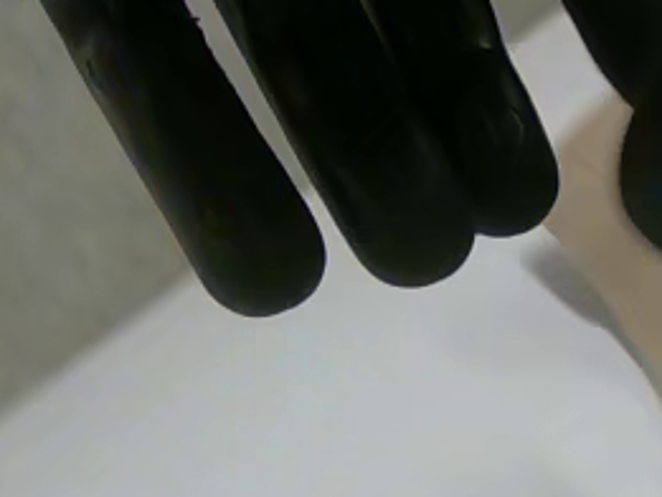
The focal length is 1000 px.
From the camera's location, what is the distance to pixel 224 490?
0.52 meters

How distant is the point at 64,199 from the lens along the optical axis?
0.76 meters

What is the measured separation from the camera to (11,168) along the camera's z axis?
2.431 ft

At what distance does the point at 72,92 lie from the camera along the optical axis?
73.7 centimetres

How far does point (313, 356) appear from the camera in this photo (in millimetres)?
582

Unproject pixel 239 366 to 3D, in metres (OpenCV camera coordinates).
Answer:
(-0.053, 0.072, 0.621)

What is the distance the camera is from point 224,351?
2.126ft

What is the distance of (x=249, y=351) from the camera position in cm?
63.1

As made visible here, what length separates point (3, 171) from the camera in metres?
0.74

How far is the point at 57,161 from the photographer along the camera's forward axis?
0.75m
